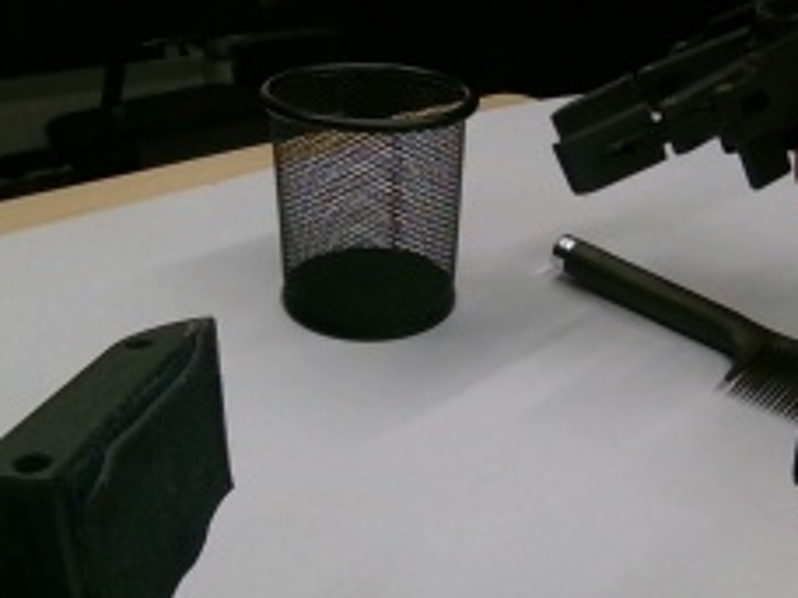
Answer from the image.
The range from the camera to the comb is thirty-five centimetres.
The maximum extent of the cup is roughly thirteen centimetres.
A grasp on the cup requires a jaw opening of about eight centimetres.
